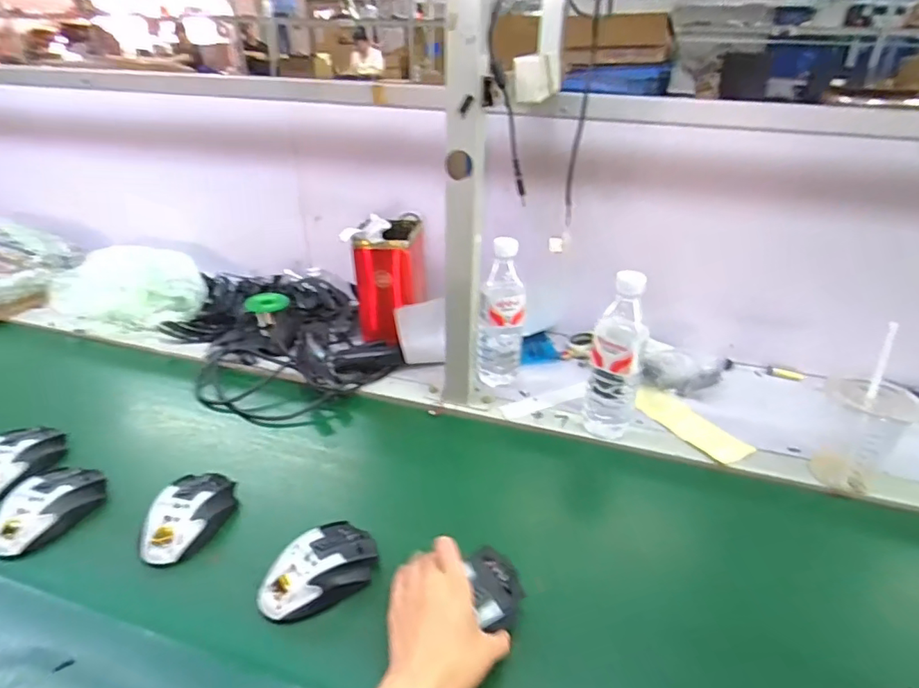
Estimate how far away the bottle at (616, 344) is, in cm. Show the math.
Opposite edges: (634, 270), (599, 438)
Real span ≈ 22.3 cm
Span in the image = √((634 − 599)² + (438 − 270)²) = 172 px
Focal length ≈ 540 px
Distance from the camera = focal length × real span / span in the image = 540 × 22.3 / 172 = 70.0 cm
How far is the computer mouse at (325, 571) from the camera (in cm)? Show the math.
Opposite edges: (257, 608), (375, 540)
Real span ≈ 13.4 cm
Span in the image = √((375 − 257)² + (608 − 540)²) = 136 px
Distance from the camera = focal length × real span / span in the image = 540 × 13.4 / 136 = 53.2 cm
